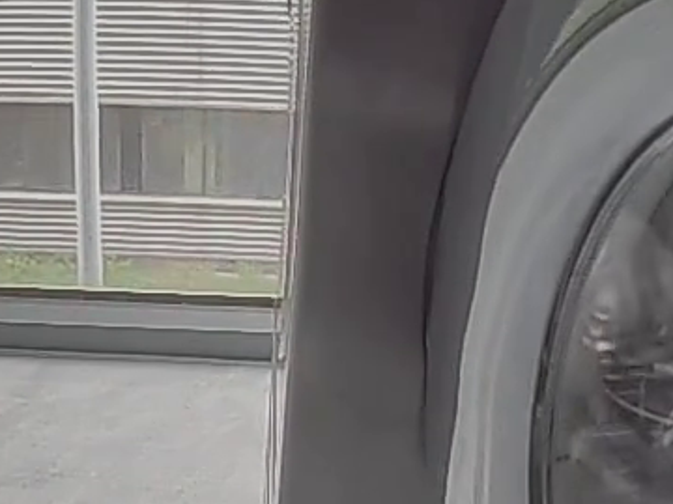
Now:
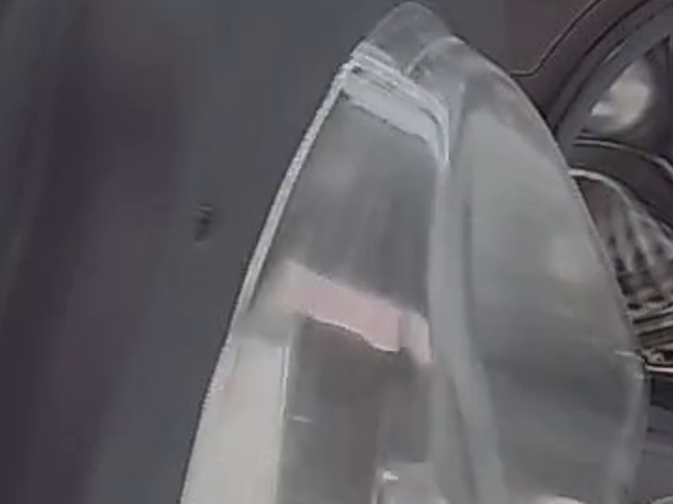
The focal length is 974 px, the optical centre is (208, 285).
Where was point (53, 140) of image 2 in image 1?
moved
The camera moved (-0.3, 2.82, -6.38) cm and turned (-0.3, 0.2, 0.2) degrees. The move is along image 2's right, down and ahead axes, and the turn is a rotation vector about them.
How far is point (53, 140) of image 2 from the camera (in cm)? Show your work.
Match in image 1: it moved, so can't triangulate
Depth by eye: about 16.9 cm
